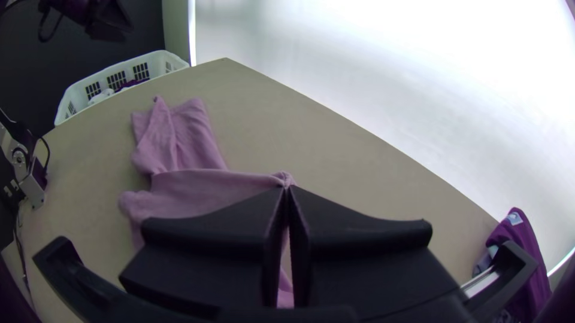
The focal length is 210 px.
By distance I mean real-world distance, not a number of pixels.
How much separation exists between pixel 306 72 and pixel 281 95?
3.68 inches

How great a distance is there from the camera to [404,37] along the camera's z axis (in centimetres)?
31.5

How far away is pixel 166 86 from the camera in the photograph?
0.493 metres

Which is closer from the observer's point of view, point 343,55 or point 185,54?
point 343,55

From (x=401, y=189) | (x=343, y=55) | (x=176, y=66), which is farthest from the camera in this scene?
(x=176, y=66)

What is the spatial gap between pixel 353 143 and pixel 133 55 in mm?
1551

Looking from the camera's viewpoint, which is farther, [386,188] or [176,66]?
[176,66]

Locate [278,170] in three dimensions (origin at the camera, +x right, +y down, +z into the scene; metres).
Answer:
(-0.014, 0.050, 0.309)

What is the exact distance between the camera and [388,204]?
10.71 inches

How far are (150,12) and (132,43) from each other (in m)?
0.253

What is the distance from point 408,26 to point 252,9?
45.6 cm

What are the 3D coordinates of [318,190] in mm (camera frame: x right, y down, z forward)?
(43, 76, 286)

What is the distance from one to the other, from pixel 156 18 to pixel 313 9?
132.2 centimetres

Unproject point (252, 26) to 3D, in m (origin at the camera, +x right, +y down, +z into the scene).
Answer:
(-0.111, -0.349, 0.572)

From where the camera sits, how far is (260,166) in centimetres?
31.1

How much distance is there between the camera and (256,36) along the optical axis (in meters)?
0.581

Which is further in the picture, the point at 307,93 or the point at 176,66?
the point at 176,66

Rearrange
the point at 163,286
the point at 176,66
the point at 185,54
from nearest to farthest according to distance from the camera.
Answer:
the point at 163,286, the point at 176,66, the point at 185,54

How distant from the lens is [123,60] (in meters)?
1.044

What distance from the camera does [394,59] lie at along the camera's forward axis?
348 millimetres

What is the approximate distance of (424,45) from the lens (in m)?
0.293

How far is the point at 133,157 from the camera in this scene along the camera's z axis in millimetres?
266

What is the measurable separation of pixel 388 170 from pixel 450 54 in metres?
0.250
